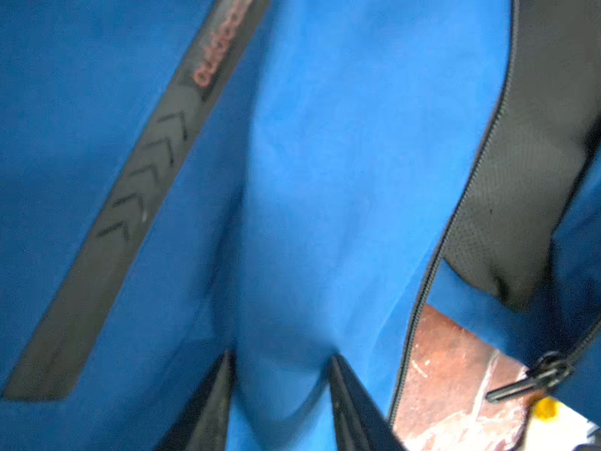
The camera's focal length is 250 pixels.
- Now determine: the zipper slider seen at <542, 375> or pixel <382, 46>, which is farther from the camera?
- The zipper slider seen at <542, 375> is more distant.
